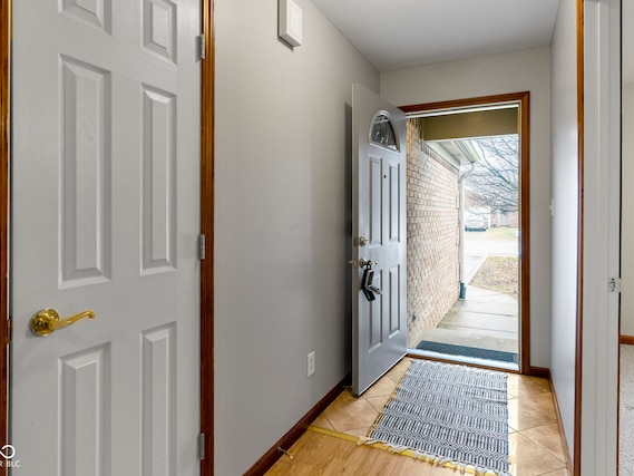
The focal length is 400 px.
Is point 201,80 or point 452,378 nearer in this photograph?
point 201,80

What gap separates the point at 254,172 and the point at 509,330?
439cm

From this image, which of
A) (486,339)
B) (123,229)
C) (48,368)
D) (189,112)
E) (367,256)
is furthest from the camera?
(486,339)

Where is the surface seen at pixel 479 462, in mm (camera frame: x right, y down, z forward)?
(797, 1096, 1928)

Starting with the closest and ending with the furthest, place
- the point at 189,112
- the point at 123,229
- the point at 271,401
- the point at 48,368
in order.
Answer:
1. the point at 48,368
2. the point at 123,229
3. the point at 189,112
4. the point at 271,401

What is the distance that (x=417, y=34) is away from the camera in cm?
269

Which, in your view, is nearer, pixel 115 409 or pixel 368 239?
pixel 115 409

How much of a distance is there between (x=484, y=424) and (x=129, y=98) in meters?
2.39

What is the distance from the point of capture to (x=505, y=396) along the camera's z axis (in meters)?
2.63

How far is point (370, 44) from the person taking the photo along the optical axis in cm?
286

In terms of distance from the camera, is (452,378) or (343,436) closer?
(343,436)

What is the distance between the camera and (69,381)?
42.8 inches

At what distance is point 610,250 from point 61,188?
1.82m

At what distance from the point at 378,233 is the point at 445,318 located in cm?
361

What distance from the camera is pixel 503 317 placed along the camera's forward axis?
5.70 metres

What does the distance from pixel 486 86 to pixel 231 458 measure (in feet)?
9.93

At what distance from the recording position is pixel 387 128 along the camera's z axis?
305cm

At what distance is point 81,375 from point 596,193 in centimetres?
182

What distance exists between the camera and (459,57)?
308 cm

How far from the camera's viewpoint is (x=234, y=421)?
5.62ft

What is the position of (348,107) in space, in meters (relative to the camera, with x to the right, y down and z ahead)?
(0.22, -0.92, 2.79)

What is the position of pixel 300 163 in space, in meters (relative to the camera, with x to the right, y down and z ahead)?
(-0.09, -0.42, 2.22)

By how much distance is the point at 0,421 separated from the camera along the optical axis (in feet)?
3.04
